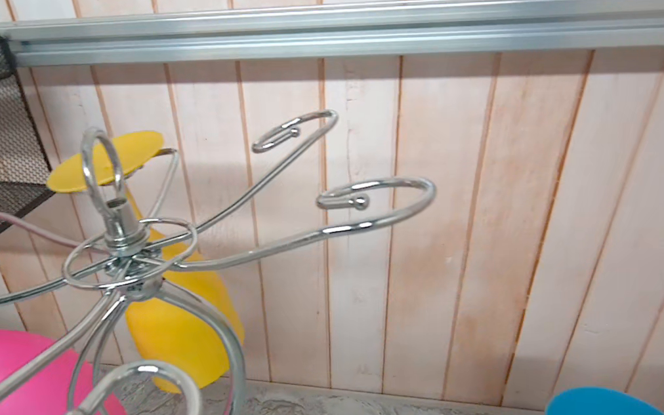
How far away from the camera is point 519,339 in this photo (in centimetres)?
48.0

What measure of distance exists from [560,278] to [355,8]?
308mm

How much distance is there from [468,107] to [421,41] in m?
0.089

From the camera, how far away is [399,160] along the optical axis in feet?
1.368

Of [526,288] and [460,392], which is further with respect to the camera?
[460,392]

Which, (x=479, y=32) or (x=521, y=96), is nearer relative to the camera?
(x=479, y=32)

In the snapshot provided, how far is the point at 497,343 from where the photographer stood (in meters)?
0.485

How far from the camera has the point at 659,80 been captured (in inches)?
14.48

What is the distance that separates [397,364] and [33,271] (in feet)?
1.526

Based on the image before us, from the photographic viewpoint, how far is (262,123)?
0.416 metres

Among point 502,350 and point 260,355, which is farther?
point 260,355

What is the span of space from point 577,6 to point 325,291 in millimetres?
317

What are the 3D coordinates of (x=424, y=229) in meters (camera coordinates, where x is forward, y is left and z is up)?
(0.442, -0.088, -0.022)

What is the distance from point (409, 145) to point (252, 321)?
0.867ft

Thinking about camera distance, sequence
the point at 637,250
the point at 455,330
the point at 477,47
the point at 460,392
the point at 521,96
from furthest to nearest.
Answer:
the point at 460,392, the point at 455,330, the point at 637,250, the point at 521,96, the point at 477,47

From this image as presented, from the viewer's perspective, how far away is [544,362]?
48.7 cm

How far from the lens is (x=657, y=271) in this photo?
16.99 inches

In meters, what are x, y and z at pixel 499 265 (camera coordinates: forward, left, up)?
(0.449, -0.164, -0.057)

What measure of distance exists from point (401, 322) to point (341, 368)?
0.099m

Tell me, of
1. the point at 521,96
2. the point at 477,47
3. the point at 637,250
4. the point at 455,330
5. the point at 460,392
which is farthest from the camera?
the point at 460,392

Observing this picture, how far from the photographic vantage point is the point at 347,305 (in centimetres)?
48.9

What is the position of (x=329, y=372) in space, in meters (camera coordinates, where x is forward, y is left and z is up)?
(0.529, 0.005, -0.194)

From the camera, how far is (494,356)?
493 millimetres
